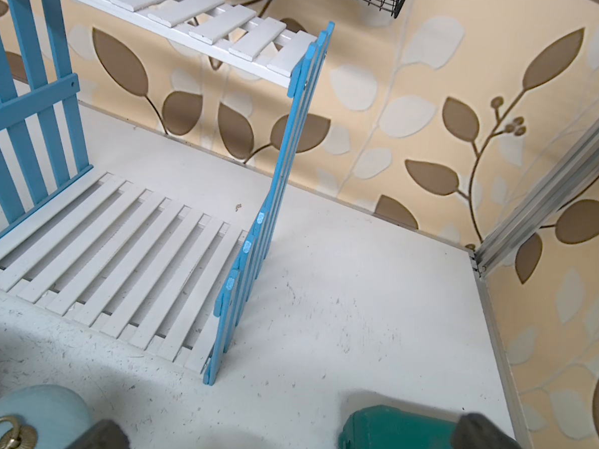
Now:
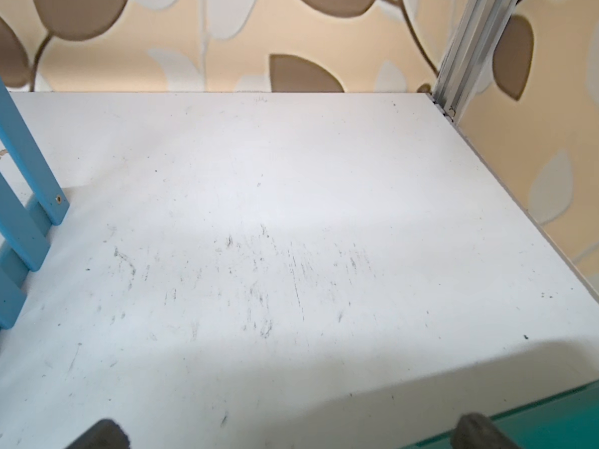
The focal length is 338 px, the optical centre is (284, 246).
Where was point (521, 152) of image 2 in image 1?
[514, 316]
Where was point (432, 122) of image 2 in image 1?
[464, 274]
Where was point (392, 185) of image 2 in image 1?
[427, 304]
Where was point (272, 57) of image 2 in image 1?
[382, 196]
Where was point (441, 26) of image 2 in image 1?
[491, 218]
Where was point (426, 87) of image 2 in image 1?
[472, 246]
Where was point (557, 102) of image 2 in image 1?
[539, 298]
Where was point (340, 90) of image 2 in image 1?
[416, 227]
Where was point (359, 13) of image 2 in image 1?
[443, 194]
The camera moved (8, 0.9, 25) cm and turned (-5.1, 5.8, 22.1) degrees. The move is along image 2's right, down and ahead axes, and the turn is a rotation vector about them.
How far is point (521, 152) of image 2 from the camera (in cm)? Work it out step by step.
Match in image 1: (514, 316)
Lens distortion: small, but non-square pixels can throw off triangulation
Depth by eye ≈ 36.0 cm
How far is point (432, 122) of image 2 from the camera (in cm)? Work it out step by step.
Match in image 1: (464, 274)
Lens distortion: small, but non-square pixels can throw off triangulation
Depth by eye ≈ 38.1 cm
